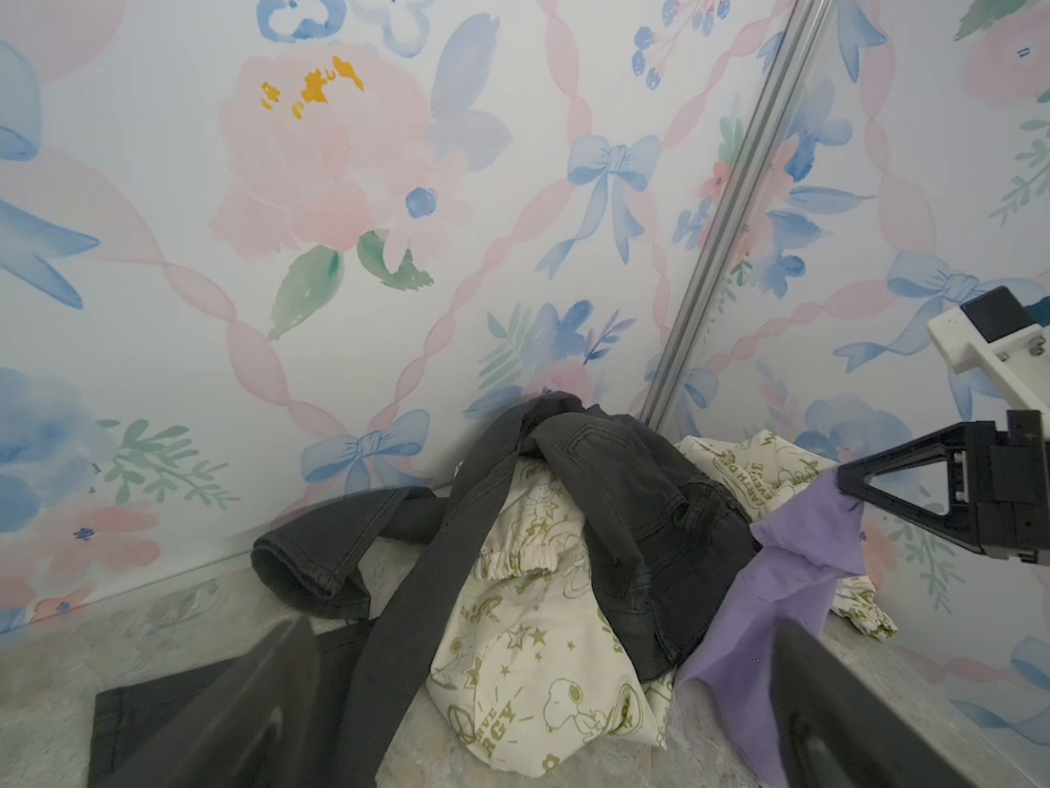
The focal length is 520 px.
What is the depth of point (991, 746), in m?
0.535
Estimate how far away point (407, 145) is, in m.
0.445
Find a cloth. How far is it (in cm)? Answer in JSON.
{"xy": [762, 467], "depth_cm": 62.1}
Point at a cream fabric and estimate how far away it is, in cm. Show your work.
Location: (531, 682)
Edges: (428, 694), (595, 601)
Size in the image = √((595 - 428)² + (694 - 601)²) = 191 px
Real size ≈ 15.2 cm
Distance from the camera = focal length · real size / size in the image = 520 · 15.2 / 191 = 41.4 cm
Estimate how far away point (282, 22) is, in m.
0.353
